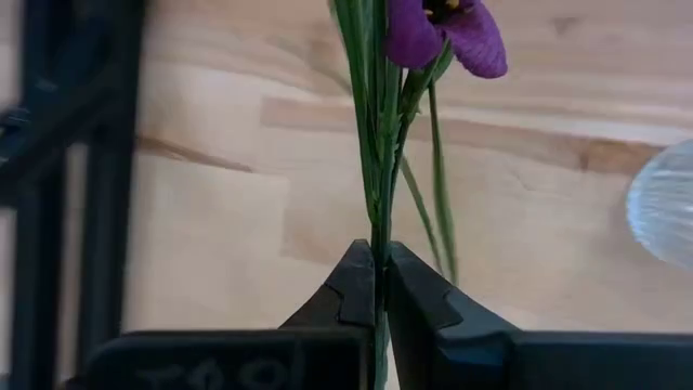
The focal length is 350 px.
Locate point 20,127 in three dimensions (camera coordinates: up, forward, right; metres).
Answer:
(0.034, 0.167, -0.158)

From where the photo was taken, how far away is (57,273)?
224mm

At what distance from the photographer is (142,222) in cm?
21.9

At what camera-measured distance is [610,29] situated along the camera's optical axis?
0.503 feet

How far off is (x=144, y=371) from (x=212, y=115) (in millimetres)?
189

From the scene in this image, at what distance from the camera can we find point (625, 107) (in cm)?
15.5

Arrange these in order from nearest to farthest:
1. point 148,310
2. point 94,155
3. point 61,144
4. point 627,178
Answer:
point 627,178
point 61,144
point 94,155
point 148,310

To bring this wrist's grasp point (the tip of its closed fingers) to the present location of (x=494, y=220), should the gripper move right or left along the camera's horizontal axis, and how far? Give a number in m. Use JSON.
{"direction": "right", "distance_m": 0.062}

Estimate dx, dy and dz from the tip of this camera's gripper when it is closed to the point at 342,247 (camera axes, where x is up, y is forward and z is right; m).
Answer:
(-0.008, 0.082, -0.013)

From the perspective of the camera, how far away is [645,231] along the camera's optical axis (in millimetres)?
157

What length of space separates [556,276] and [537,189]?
0.143 feet

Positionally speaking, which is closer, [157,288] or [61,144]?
[61,144]

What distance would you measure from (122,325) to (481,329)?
0.251m

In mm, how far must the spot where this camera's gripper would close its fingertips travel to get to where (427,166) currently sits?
82

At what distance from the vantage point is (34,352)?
0.227 metres

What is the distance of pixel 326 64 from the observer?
0.185m

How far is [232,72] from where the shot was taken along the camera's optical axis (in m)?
0.198

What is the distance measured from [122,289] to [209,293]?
0.063 m

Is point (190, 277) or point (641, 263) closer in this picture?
point (641, 263)

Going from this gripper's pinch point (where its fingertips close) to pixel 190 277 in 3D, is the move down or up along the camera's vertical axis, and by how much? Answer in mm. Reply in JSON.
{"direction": "down", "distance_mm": 30}

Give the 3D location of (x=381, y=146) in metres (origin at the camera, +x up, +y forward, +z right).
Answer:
(0.014, 0.097, 0.009)

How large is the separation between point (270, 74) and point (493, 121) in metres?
0.120

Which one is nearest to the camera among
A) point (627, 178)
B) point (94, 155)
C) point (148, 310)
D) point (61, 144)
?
point (627, 178)

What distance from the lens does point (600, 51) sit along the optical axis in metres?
0.155

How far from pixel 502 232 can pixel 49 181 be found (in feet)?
0.862

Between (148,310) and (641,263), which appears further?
(148,310)

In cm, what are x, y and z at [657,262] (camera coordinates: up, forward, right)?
(-3.0, 15.7, 14.0)
